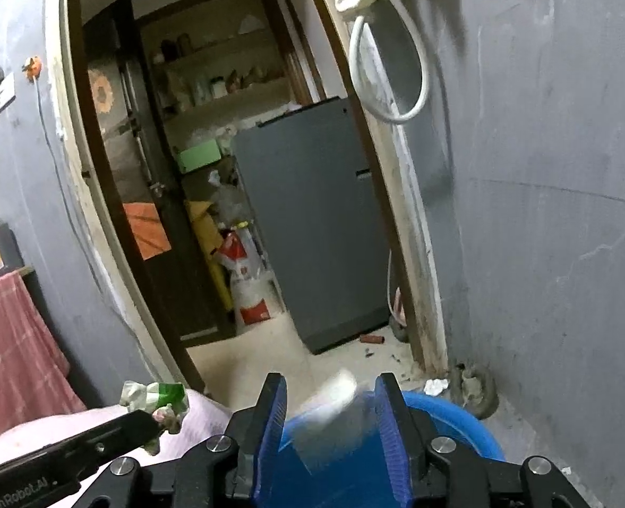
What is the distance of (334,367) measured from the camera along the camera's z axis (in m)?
1.11

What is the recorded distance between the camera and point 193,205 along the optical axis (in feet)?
5.13

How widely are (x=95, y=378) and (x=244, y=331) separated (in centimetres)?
95.8

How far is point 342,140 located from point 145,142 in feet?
3.15

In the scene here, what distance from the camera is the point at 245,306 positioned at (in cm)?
164.4

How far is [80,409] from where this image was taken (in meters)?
0.58

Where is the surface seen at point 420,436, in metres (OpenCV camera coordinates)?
(0.029, 0.048, 0.073)

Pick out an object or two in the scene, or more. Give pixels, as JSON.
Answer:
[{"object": "blue bucket", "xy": [467, 435]}]

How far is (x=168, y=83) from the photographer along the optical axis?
5.518 feet

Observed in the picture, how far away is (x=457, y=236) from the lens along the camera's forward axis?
758 mm

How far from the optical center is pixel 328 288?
115.0 centimetres

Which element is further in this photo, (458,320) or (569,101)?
(458,320)

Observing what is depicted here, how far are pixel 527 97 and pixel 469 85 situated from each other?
153 millimetres

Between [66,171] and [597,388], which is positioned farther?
[66,171]

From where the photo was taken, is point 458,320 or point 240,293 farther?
point 240,293

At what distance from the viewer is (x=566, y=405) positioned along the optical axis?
1.459 ft

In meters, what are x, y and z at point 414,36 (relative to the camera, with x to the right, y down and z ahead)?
(0.195, -0.448, 0.530)

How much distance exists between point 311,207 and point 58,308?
32.84 inches
